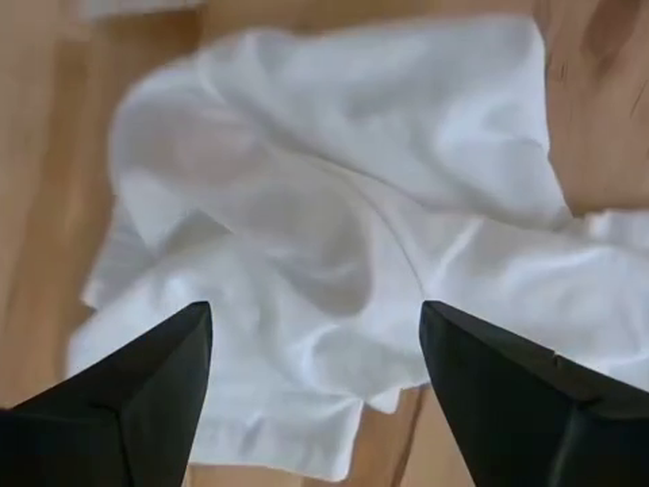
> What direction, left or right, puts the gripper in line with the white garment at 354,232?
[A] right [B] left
[A]
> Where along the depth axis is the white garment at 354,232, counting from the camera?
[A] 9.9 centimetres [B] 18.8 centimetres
[B]
